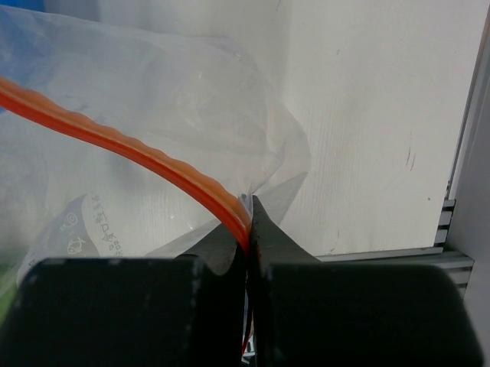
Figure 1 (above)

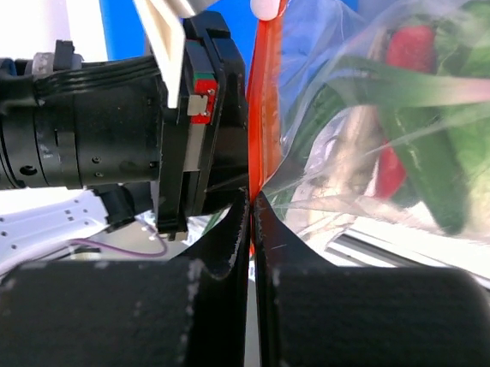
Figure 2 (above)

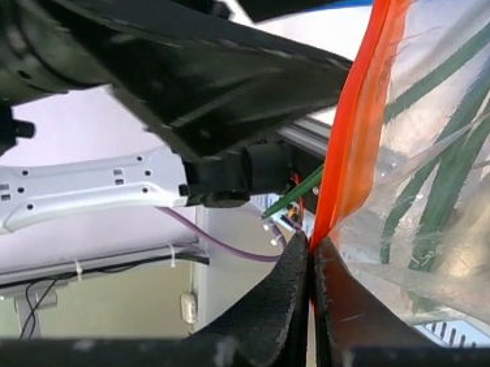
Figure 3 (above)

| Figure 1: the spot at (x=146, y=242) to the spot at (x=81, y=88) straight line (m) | 0.179 |
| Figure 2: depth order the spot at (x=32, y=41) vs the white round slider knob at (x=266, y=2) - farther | spot at (x=32, y=41) |
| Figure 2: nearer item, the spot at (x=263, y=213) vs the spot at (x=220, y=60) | spot at (x=263, y=213) |
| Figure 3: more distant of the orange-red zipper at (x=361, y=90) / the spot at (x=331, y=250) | orange-red zipper at (x=361, y=90) |
